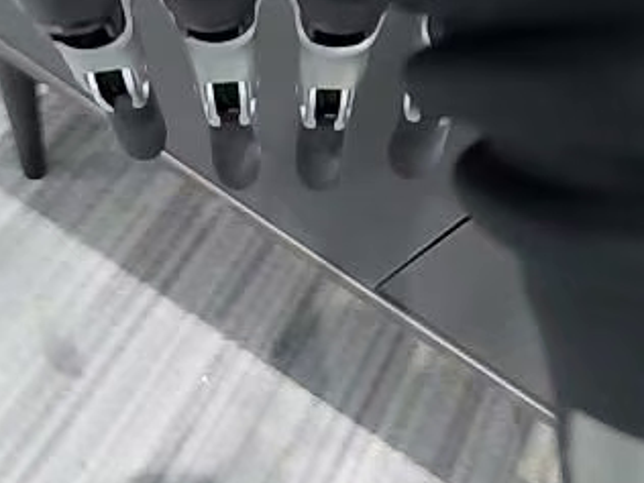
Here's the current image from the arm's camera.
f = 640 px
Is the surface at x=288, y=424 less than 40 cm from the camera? No.
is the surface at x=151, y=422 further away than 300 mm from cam Yes.
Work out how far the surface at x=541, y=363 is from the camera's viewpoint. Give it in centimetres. I'd estimate 44.8 cm.
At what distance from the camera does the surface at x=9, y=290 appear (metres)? Estimated at 0.575 m.
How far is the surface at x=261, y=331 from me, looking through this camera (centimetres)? Maybe 65.1 cm.
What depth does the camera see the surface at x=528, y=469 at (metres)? Close to 0.707 m.
